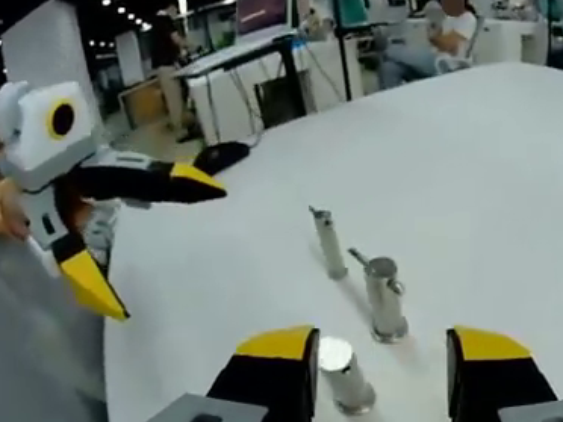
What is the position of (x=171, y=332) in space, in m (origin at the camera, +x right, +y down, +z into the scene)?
(-0.106, 0.108, 0.268)

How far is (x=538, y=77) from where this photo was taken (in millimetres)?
593

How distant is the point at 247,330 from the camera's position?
0.815 feet

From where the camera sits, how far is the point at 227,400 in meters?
0.074

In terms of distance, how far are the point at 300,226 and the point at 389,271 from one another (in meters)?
0.180

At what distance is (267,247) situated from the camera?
332 mm

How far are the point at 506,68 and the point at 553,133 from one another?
0.524 metres

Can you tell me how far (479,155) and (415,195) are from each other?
12.8 cm

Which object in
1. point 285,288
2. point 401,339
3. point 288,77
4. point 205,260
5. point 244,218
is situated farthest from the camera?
point 288,77

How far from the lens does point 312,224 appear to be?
0.341 metres

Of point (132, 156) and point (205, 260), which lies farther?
point (205, 260)

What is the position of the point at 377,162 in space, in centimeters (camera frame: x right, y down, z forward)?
(12.9, -6.6, 41.6)

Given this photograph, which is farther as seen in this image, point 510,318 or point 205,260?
point 205,260

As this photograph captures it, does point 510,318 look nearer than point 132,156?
Yes

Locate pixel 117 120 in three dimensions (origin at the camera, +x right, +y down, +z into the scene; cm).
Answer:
(-292.6, -143.2, 486.8)

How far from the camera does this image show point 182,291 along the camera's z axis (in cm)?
31.0

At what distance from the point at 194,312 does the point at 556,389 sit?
289 mm

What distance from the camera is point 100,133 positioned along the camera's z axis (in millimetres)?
3961

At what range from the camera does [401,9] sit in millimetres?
2602

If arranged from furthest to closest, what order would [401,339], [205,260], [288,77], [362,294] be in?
[288,77], [205,260], [362,294], [401,339]

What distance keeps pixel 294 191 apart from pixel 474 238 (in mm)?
230

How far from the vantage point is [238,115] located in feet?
6.846

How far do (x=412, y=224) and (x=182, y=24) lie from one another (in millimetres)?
5670
